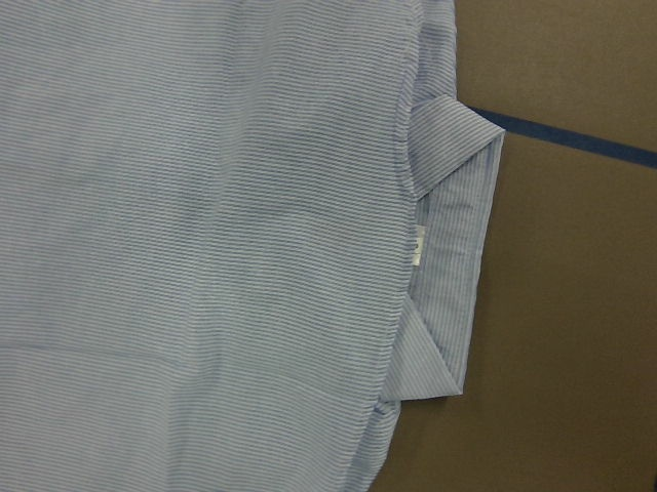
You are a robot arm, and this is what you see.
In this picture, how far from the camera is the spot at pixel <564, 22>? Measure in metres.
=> 0.296 metres, roughly.
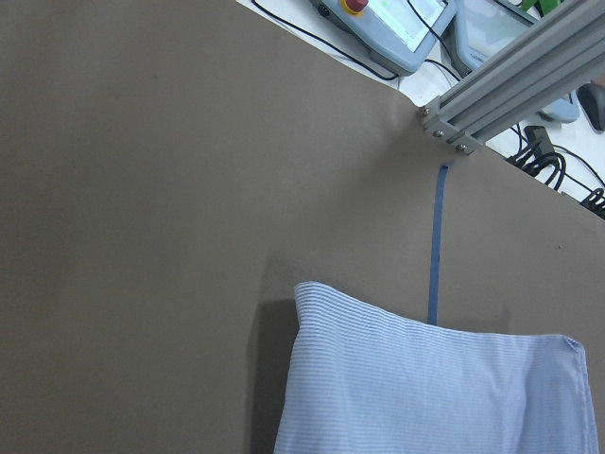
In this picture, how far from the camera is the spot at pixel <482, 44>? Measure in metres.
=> 0.723 metres, roughly.
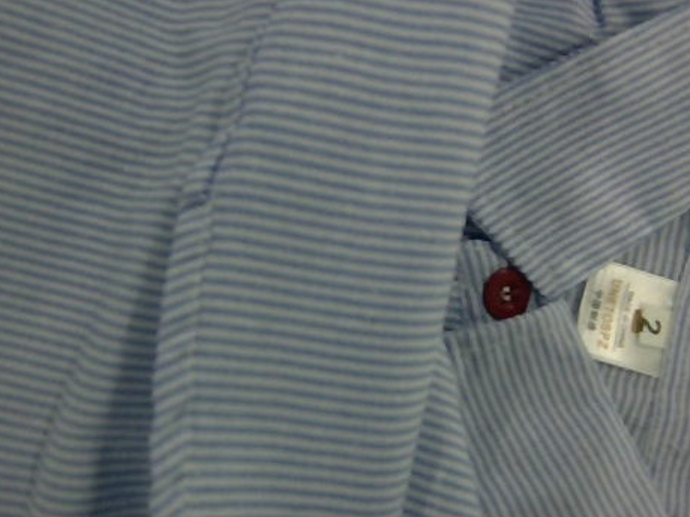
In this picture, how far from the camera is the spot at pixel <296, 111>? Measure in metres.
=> 0.134 metres, roughly.
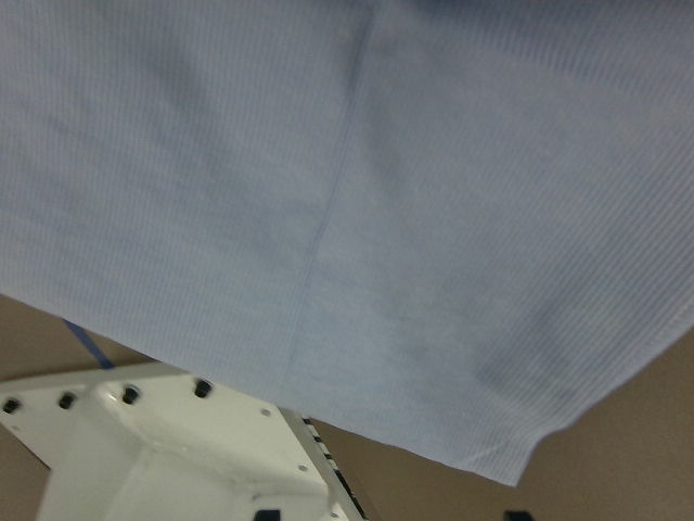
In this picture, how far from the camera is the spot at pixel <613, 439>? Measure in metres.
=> 0.284 metres, roughly.
